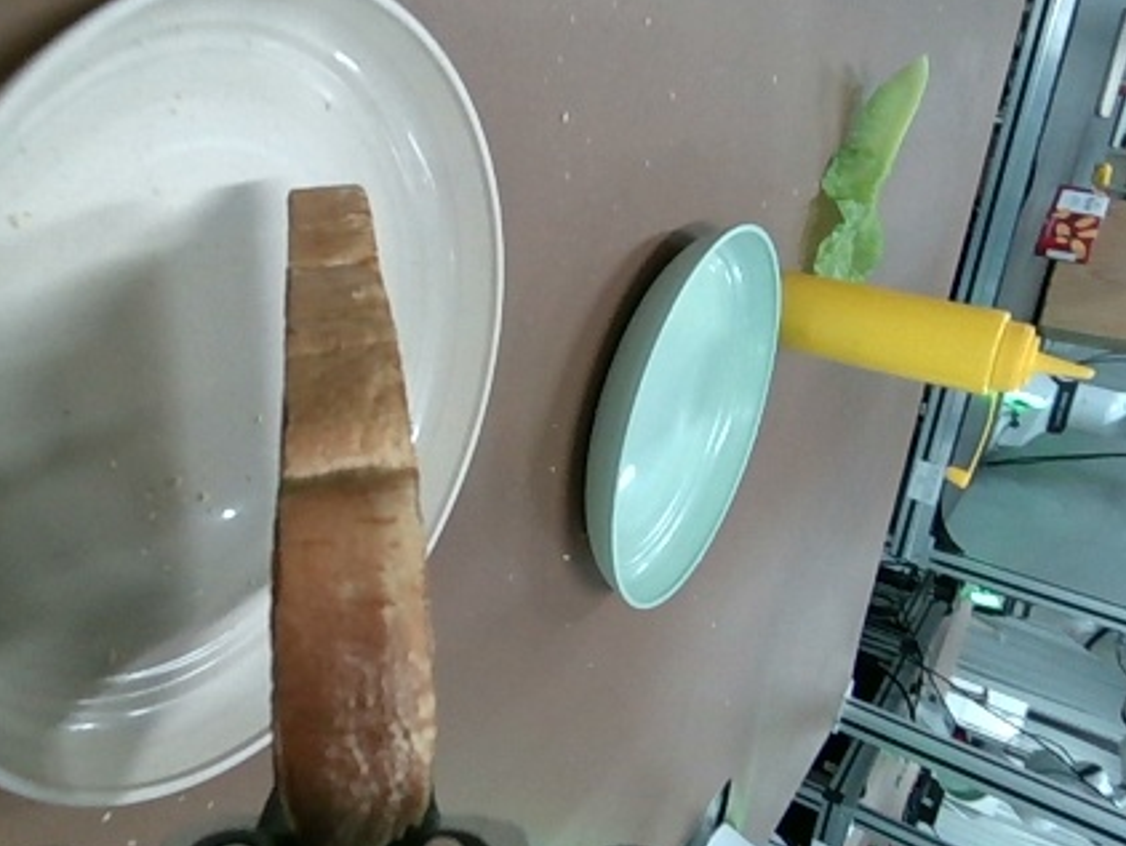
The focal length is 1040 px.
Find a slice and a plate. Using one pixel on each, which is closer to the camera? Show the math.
Slice: pixel (356, 615), depth ≈ 11.0 cm
Plate: pixel (73, 401), depth ≈ 21.8 cm
Depths: 11.0 < 21.8
Answer: slice
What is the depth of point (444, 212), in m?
0.303
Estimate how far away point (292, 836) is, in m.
0.123
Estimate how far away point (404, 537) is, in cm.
11.6
